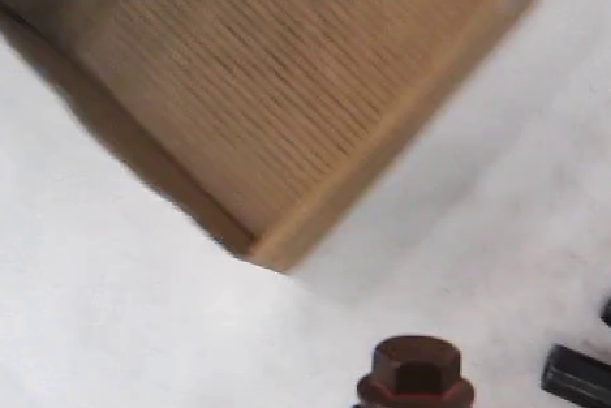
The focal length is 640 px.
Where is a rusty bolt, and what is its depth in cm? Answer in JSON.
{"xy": [416, 379], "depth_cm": 10.5}
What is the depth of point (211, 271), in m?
0.26
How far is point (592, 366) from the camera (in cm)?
23.4
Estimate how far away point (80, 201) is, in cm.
27.0
